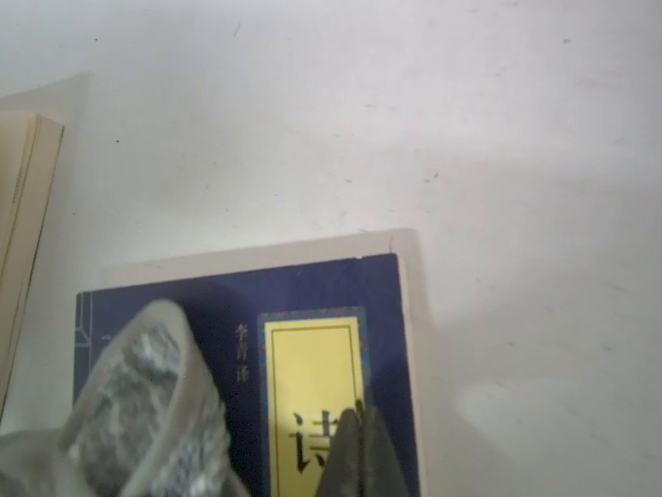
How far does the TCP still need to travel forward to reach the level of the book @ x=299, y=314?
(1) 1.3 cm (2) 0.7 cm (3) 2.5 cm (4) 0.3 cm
(3) 2.5 cm

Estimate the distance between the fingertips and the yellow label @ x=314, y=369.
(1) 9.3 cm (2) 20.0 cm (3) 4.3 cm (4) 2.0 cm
(4) 2.0 cm

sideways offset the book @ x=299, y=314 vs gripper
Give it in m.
Left by 0.016 m.

